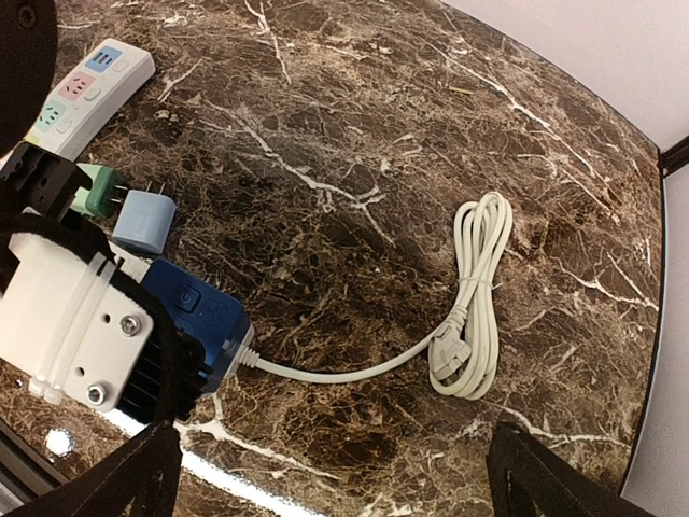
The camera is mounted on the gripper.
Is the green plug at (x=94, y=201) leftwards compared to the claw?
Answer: yes
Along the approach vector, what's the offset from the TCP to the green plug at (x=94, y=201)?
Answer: 191 mm
